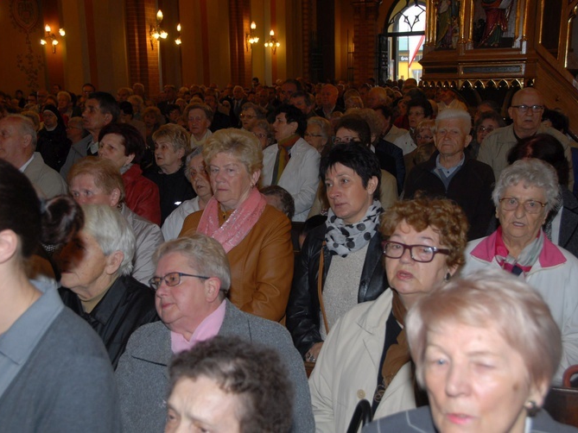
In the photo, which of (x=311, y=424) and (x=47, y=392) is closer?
(x=47, y=392)

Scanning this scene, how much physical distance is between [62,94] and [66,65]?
252 inches

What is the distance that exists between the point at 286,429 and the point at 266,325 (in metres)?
0.91

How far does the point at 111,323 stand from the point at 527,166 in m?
2.26

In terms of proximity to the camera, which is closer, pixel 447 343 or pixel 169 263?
pixel 447 343

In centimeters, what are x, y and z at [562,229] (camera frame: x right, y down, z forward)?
(161, 8, 375)

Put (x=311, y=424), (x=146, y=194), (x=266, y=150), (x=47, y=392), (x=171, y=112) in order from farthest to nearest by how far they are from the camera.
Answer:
(x=171, y=112) → (x=266, y=150) → (x=146, y=194) → (x=311, y=424) → (x=47, y=392)

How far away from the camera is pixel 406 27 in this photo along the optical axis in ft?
105

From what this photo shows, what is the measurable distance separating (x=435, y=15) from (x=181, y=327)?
8.80 meters

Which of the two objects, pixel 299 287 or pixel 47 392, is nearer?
pixel 47 392

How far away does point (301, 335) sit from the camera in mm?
3354

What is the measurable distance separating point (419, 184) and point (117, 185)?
232 centimetres

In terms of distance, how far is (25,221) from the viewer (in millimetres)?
1527

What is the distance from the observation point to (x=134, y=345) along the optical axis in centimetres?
258

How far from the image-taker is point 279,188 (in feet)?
15.3

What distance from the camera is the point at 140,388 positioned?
247cm

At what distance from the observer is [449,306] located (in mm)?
1609

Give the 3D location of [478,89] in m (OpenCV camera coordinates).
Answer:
(2.86, -1.93, 9.59)

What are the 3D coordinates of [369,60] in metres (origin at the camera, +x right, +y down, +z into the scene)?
(3.98, -7.72, 31.40)

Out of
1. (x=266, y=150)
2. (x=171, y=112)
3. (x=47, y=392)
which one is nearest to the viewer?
(x=47, y=392)

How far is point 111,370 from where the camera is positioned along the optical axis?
161 cm

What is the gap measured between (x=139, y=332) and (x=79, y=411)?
117 centimetres

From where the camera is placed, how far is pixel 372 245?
132 inches
